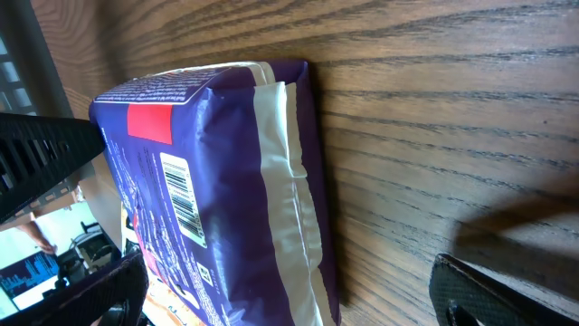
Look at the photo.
Horizontal alignment with the barcode located at (175, 167) requires moving which way, left or right? Answer: left
How far does the arm still need to advance before the fingertips are even with the barcode located at (175, 167)? Answer: 16 mm
Could you estimate how far the package located at (208, 127) is from the fingertips of the gripper? Answer: 51 mm
